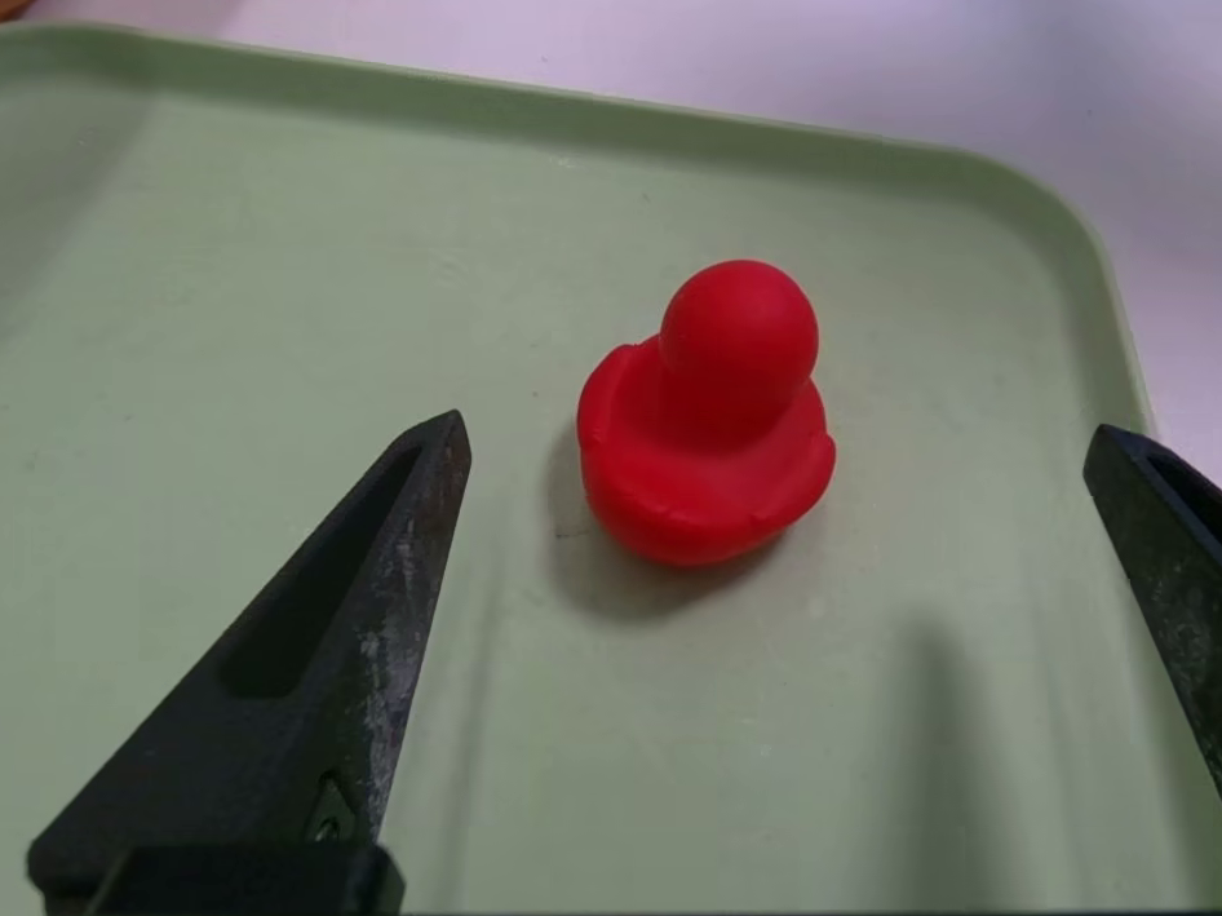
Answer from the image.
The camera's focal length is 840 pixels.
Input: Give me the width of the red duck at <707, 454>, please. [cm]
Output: 4.4
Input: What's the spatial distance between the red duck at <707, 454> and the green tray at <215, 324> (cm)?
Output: 10.7
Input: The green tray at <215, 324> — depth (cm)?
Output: 16.6
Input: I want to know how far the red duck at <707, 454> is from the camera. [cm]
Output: 13.8
